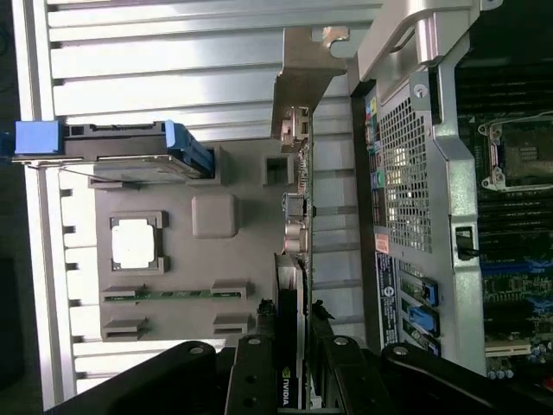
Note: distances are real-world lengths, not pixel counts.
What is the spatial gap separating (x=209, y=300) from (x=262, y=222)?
0.098 metres

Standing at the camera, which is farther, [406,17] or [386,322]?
[386,322]

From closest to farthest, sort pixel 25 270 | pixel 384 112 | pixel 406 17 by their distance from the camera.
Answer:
pixel 406 17 → pixel 384 112 → pixel 25 270

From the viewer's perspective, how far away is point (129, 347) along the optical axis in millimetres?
367

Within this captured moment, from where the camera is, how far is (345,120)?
0.367 metres

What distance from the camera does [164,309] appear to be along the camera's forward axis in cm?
35.6

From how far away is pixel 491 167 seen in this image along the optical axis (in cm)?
34.7

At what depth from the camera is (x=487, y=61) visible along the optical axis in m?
0.341

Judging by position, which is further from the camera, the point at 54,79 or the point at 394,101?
the point at 54,79

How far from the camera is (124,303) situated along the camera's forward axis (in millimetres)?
341

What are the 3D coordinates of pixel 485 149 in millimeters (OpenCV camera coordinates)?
(216, -64, 348)

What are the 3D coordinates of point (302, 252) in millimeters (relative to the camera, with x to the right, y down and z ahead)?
(12, 17, 145)

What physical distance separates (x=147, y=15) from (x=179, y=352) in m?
0.386

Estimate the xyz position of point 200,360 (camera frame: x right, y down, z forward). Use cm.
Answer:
(-2.1, 4.1, 9.3)

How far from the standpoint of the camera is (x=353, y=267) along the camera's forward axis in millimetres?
368

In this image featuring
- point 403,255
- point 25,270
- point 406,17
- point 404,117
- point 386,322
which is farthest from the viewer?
point 25,270

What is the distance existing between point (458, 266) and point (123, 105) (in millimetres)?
352

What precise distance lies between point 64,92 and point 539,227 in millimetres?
525

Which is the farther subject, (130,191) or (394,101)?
(130,191)

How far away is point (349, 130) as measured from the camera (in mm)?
367

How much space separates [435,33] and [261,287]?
0.271 meters

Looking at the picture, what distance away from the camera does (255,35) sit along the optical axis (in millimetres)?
366

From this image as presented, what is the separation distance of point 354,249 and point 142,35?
0.328 meters
